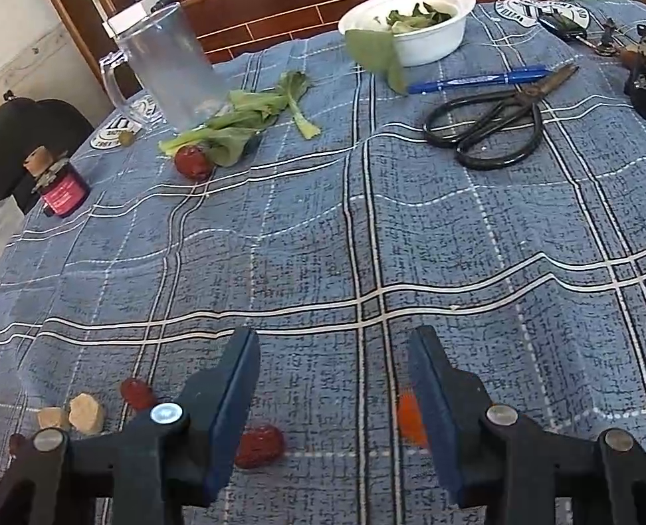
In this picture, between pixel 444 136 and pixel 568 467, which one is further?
pixel 444 136

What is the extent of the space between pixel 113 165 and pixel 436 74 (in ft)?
1.354

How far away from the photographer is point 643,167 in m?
0.207

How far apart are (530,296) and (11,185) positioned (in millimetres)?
1370

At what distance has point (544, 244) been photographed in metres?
0.201

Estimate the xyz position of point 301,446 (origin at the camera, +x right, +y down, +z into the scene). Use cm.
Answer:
(-1.1, 9.1, 18.7)

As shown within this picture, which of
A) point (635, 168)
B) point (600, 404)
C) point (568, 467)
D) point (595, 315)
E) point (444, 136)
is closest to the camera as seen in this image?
point (568, 467)

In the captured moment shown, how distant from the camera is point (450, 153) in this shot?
0.286 meters

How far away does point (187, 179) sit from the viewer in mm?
382

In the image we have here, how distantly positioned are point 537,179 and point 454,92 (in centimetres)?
13.3

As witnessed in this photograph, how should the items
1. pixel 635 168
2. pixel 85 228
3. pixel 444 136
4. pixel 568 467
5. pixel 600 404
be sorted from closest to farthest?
1. pixel 568 467
2. pixel 600 404
3. pixel 635 168
4. pixel 444 136
5. pixel 85 228

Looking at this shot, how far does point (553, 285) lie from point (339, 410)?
0.122 metres

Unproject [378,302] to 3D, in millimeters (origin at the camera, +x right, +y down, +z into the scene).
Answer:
(30, 22, 219)

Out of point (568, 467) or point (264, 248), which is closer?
point (568, 467)

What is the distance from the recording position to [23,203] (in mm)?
927

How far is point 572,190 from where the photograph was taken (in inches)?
8.78

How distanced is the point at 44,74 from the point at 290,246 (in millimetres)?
1624

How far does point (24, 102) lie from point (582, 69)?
1500 millimetres

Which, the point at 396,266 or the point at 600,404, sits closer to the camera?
the point at 600,404

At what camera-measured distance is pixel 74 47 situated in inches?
51.91

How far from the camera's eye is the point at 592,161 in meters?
0.231

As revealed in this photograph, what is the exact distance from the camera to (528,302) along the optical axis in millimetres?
186

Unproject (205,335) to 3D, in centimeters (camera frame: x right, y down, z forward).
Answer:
(-7.4, 4.7, 24.9)
